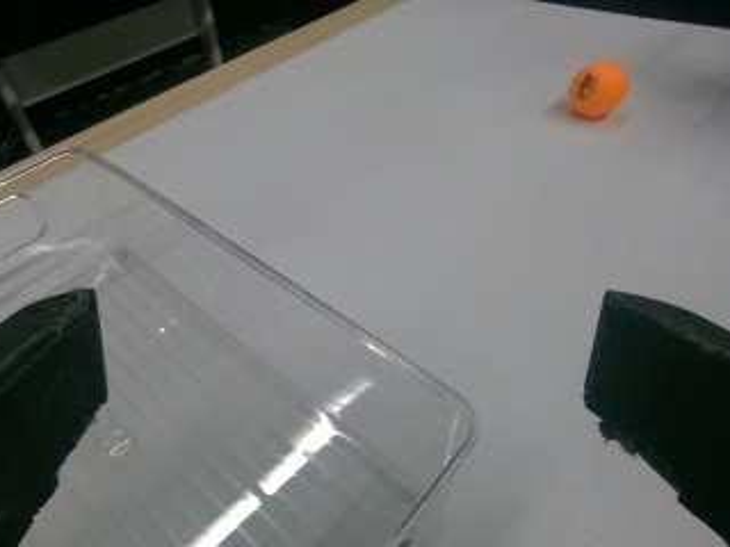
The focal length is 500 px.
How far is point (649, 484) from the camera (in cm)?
19.5
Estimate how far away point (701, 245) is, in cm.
28.5
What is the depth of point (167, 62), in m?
2.079
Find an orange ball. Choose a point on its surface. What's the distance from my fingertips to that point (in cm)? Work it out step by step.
Where the fingertips would meet: at (346, 302), depth: about 11.2 cm
Orange ball: at (598, 85), depth: about 36.7 cm
Ahead = object depth - fingertip depth = 36.7 - 11.2 = 25.5 cm
Right of the fingertips: about 21.4 cm
Down from the fingertips: about -14.7 cm
Straight-line distance = sqrt(ahead^2 + right^2 + down^2) = sqrt(25.5^2 + 21.4^2 + (-14.7)^2) = 36.4 cm
